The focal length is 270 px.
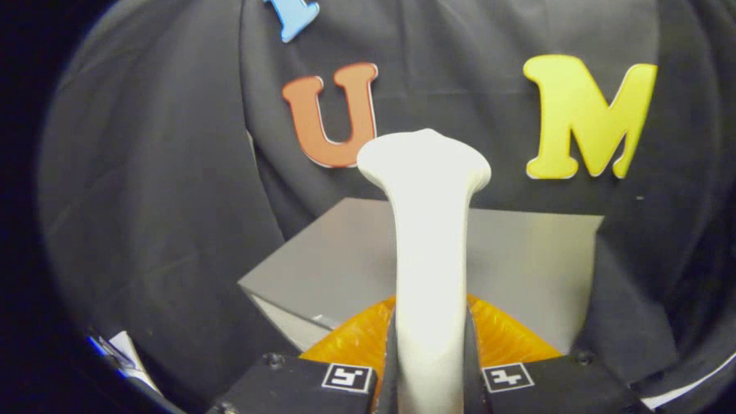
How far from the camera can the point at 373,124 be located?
561 mm

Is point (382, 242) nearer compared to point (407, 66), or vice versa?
point (382, 242)

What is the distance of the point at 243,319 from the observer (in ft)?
2.330

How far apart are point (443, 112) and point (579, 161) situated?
317 millimetres

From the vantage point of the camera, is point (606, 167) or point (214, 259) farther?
point (214, 259)

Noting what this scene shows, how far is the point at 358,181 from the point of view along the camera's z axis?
2.135 feet

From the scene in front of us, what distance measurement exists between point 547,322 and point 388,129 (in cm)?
50.4

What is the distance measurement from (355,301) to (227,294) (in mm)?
616

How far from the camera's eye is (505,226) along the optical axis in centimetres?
34.9

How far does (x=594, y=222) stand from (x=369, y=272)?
34.5 centimetres

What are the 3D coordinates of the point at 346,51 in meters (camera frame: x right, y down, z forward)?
(-0.073, -0.394, 0.502)

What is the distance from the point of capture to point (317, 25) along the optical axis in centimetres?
49.3

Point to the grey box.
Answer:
(525, 262)

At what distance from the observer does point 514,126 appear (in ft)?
1.443

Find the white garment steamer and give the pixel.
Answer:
(427, 255)

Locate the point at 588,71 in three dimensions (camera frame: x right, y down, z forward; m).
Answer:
(0.409, -0.307, 0.311)

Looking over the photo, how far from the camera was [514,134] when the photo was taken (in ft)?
1.469

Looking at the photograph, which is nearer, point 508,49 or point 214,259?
point 508,49

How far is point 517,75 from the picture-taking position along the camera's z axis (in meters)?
0.386

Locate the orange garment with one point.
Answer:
(361, 340)
